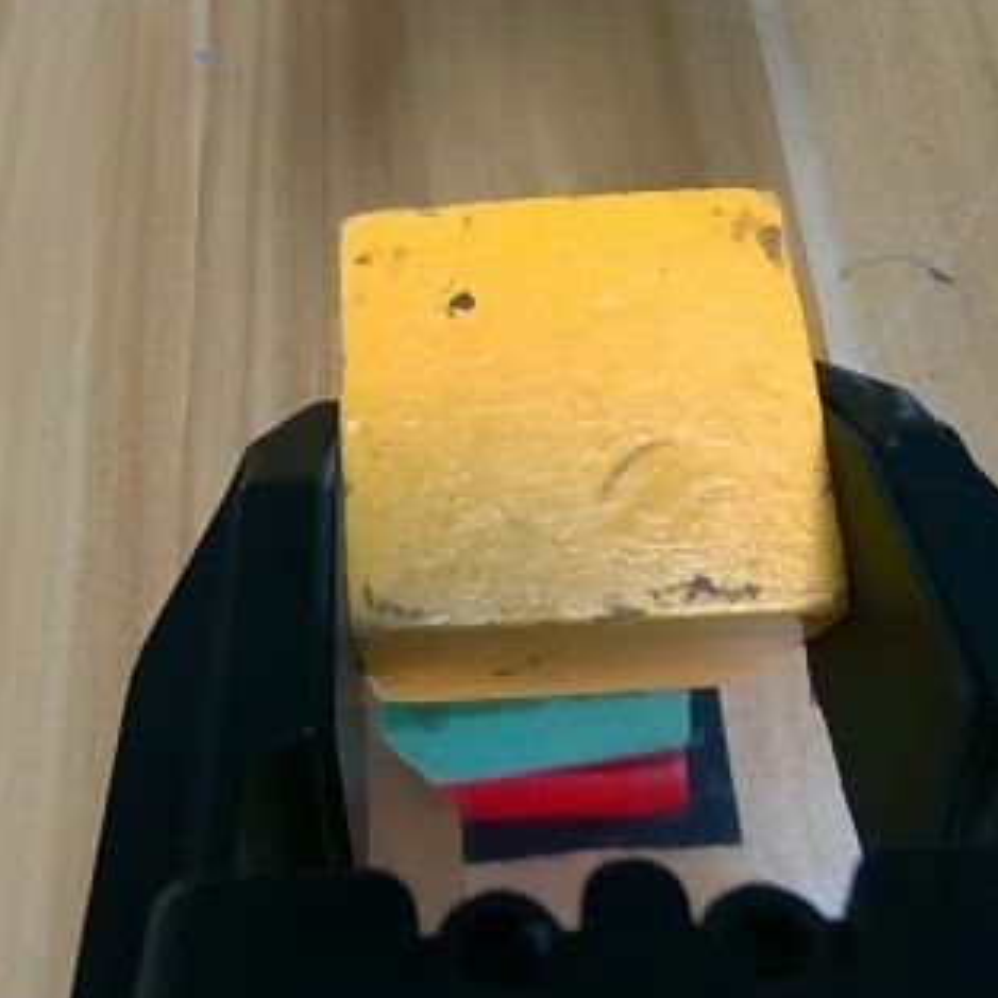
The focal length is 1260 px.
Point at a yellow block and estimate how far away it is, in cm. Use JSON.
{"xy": [585, 479], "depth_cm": 10.0}
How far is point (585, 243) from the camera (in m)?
0.109
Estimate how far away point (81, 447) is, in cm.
27.9
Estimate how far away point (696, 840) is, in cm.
21.8
